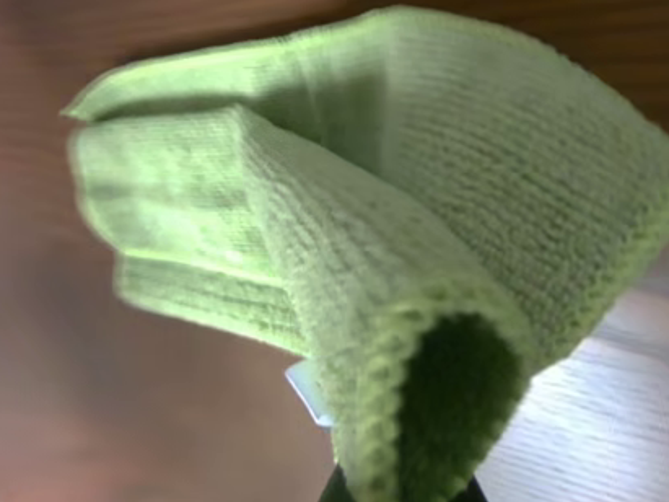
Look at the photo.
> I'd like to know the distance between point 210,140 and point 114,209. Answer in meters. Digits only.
0.095
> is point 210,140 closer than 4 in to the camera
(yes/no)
no
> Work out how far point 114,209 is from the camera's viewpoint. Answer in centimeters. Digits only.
29.3
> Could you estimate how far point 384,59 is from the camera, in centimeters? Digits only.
16.9
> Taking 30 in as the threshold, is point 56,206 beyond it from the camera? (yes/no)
no
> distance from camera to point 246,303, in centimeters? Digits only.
25.4
